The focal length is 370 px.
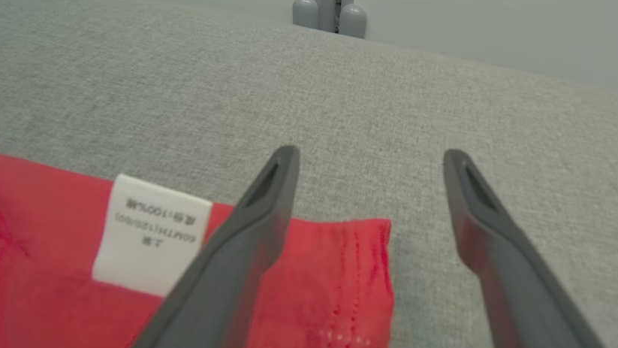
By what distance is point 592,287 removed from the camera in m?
0.124

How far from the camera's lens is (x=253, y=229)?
8.1 cm

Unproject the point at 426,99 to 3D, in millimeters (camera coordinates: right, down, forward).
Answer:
(65, -42, 195)

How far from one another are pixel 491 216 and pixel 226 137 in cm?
12.3

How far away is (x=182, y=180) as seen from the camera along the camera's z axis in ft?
0.508

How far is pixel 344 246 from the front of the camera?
0.120 m

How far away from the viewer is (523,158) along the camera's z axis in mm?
164

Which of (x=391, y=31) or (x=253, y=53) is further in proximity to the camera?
(x=391, y=31)

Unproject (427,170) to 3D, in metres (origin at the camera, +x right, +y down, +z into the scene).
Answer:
(0.053, -0.002, 0.159)

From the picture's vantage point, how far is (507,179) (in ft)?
0.511

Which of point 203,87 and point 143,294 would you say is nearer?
point 143,294

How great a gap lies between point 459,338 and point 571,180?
0.098m

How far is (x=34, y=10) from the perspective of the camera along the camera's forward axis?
247 mm

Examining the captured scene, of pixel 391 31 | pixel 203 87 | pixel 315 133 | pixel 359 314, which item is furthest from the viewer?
pixel 391 31

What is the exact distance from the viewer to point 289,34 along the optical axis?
0.239m

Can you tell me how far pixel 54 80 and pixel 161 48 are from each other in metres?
0.053

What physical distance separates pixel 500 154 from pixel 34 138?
8.14 inches
